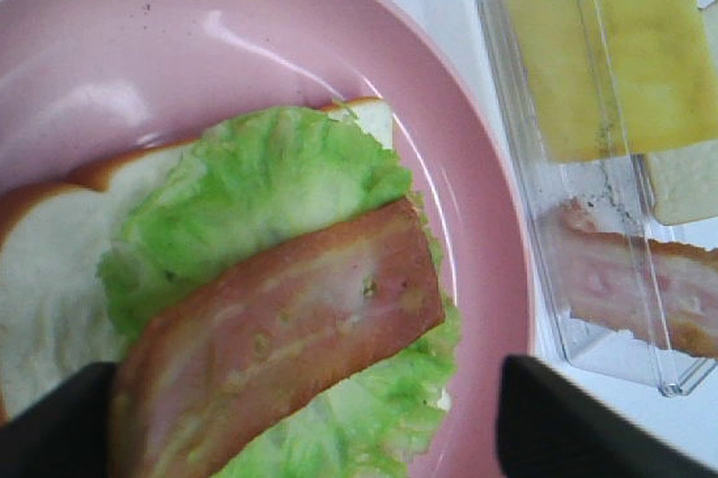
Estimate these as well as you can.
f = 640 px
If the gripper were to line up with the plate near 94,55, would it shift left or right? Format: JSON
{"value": "left"}
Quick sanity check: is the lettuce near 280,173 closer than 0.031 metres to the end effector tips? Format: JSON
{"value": false}
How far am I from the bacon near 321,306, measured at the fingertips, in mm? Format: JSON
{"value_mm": 54}
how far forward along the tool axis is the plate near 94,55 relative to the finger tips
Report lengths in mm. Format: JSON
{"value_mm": 73}
